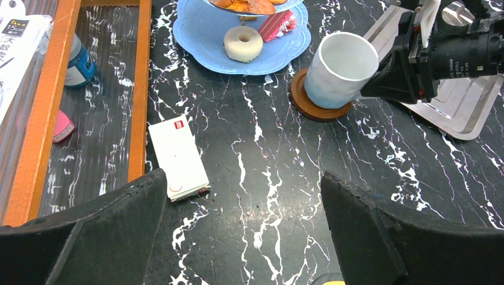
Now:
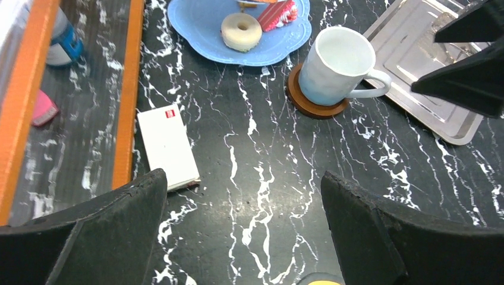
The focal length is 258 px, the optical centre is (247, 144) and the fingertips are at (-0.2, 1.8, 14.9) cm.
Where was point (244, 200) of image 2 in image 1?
[254, 205]
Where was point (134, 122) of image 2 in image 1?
[145, 135]
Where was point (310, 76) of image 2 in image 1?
[316, 81]
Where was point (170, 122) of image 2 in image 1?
[179, 133]
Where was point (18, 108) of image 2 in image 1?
[42, 124]
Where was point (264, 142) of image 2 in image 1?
[271, 147]
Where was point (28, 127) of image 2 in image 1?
[50, 142]
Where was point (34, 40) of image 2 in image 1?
[54, 63]
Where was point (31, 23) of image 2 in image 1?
[51, 48]
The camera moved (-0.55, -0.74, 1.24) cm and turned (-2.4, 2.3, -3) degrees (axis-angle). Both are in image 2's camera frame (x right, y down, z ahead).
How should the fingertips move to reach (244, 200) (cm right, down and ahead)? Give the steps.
In image 1: (254, 205)
Lens distortion: small
With the camera's turn undone = (254, 205) rotated by (2.4, -2.3, 3) degrees = (241, 194)
Parallax in y = 194 − 200 = -6 px, too small to triangulate
Depth ≈ 35.6 cm
Right of the camera = (x − centre x) × depth / focal length = (244 − 247) × 35.6 / 258 = -0.4 cm
Down from the camera = (y − centre y) × depth / focal length = (200 − 144) × 35.6 / 258 = 7.7 cm
Offset = (right, down, depth) − fingertips = (-0.4, 7.7, 35.6) − (-0.2, 1.8, 14.9) = (-0.2, 5.9, 20.7) cm
If I closed now, would that point be between the fingertips? no
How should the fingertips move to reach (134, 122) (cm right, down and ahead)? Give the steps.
In image 1: (145, 135)
Lens distortion: small
With the camera's turn undone = (145, 135) rotated by (2.4, -2.3, 3) degrees = (133, 118)
Parallax in y = 118 − 122 = -4 px, too small to triangulate
Depth ≈ 35.6 cm
Right of the camera = (x − centre x) × depth / focal length = (134 − 247) × 35.6 / 258 = -15.6 cm
Down from the camera = (y − centre y) × depth / focal length = (122 − 144) × 35.6 / 258 = -3.0 cm
Offset = (right, down, depth) − fingertips = (-15.6, -3.0, 35.6) − (-0.2, 1.8, 14.9) = (-15.4, -4.8, 20.7) cm
If I closed now, would that point be between the fingertips? no
